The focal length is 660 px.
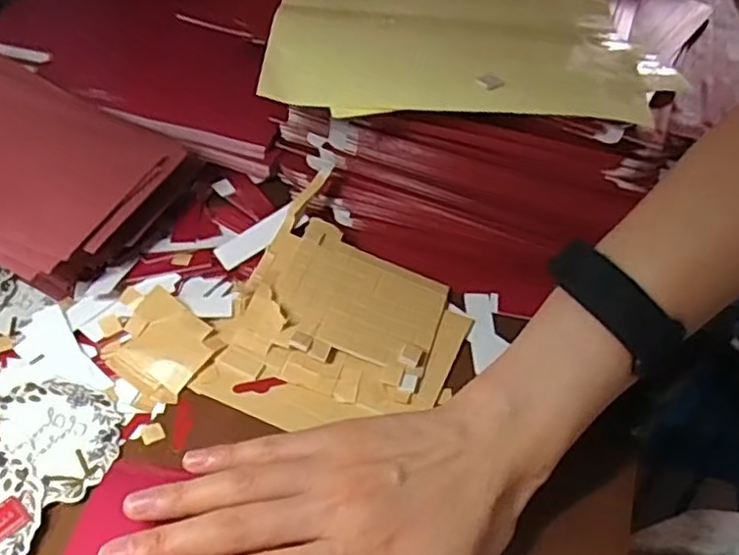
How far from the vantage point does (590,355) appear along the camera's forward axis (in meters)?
0.276

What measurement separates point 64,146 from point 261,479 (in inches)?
9.63

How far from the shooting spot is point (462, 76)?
1.223 ft

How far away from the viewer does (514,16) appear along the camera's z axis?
1.414 ft

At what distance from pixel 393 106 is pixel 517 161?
85mm

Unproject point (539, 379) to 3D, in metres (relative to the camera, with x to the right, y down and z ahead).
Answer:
(0.072, 0.044, 0.278)

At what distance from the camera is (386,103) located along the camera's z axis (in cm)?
36.1

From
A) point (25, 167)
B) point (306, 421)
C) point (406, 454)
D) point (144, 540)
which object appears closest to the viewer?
point (144, 540)

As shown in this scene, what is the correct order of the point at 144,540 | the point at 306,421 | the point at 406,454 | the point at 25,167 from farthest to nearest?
the point at 25,167 → the point at 306,421 → the point at 406,454 → the point at 144,540

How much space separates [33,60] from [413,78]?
300mm

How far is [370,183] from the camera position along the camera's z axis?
0.426 metres

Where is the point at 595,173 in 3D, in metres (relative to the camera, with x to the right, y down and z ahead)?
(0.131, -0.059, 0.387)

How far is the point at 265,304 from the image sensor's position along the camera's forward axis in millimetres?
358

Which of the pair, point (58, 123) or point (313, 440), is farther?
point (58, 123)

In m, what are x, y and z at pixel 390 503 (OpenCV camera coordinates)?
(0.008, 0.090, 0.256)

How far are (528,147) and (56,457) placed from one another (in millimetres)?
299

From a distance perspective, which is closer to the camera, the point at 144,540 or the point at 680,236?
the point at 144,540

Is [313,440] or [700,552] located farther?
[700,552]

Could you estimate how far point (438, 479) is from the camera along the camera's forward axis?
265 millimetres

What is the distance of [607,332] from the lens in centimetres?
27.6

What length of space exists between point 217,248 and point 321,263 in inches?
2.54

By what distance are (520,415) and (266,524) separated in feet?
0.374

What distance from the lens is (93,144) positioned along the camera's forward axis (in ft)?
1.302
